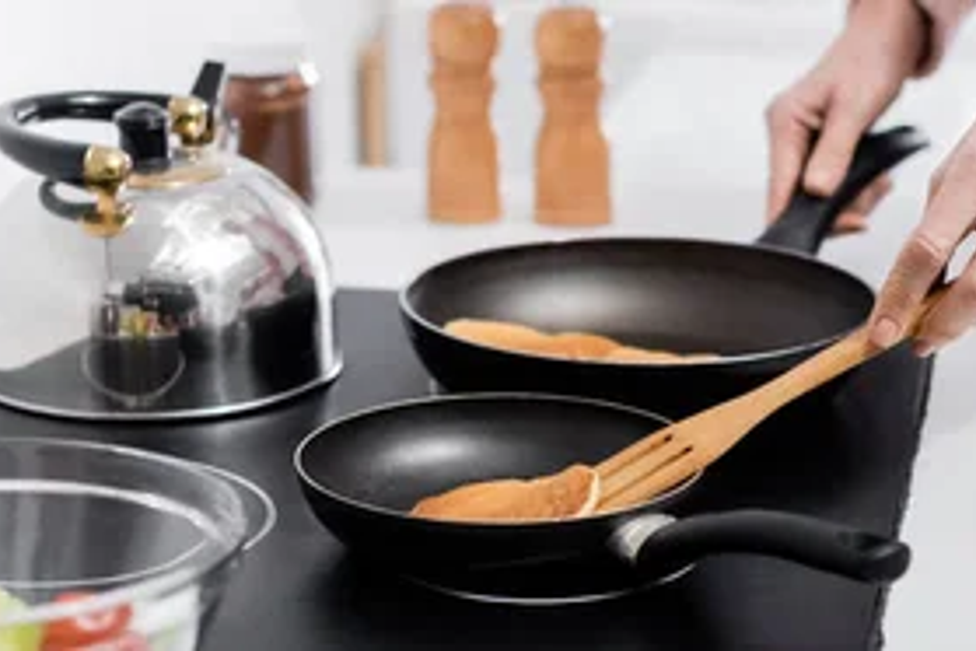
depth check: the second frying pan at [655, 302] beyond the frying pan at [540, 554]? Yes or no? yes
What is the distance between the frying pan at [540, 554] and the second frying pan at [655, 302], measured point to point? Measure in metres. 0.55m
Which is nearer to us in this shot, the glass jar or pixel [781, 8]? the glass jar
